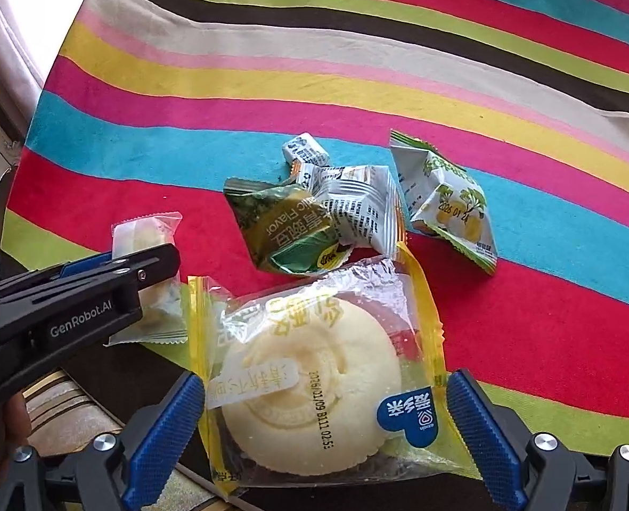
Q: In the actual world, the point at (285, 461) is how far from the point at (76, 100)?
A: It's about 401 millimeters.
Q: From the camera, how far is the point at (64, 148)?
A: Depth: 272 millimeters.
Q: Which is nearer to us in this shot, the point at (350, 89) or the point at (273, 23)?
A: It's the point at (350, 89).
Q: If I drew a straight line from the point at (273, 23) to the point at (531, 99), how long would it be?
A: That's roughly 294 millimeters.
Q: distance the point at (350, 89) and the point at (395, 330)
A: They're about 226 millimeters apart.
